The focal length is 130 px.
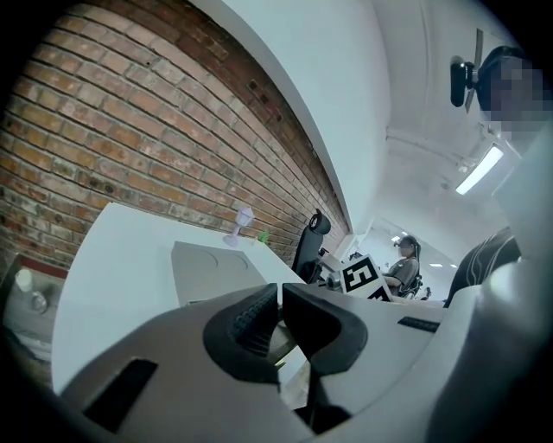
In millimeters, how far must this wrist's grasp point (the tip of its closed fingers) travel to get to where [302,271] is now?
877

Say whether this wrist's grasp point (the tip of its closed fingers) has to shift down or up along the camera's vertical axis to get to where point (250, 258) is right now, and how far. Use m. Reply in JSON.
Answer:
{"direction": "down", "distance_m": 0.114}

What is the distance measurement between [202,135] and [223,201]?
0.921ft

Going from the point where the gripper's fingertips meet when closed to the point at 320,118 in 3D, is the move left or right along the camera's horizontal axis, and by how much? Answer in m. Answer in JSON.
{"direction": "right", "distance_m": 0.192}

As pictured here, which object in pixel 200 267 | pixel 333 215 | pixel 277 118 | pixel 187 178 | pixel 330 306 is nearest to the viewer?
pixel 330 306

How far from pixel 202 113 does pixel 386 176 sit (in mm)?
3678

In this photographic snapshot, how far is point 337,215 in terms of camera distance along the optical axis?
1.702 m

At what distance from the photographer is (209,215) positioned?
540 mm

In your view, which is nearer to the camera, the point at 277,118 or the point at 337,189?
the point at 277,118

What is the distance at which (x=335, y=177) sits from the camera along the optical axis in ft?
2.947

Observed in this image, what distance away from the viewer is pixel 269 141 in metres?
0.555

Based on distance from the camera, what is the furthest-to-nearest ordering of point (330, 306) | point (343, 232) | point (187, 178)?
point (343, 232) → point (187, 178) → point (330, 306)

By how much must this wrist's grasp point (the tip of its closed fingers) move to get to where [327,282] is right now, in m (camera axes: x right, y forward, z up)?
(0.083, 0.101, -0.056)

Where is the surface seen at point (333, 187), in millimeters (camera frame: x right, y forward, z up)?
(510, 1096, 302)

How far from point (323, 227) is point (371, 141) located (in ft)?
3.474

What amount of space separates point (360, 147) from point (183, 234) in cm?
136.2

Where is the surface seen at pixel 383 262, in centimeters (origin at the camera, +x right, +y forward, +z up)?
(393.3, 393.2, -154.6)

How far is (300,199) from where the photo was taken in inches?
37.06

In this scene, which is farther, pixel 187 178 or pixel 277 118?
pixel 277 118

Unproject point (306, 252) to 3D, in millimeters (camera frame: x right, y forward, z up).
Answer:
(204, 883, -218)

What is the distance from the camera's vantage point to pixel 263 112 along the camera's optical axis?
1.519 ft

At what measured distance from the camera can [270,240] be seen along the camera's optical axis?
93.3 centimetres

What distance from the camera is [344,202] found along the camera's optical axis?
1.276 metres

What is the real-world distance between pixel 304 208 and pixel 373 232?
483.9cm

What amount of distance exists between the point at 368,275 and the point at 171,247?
0.473 m

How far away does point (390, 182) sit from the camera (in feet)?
8.431

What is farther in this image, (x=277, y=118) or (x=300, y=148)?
(x=300, y=148)
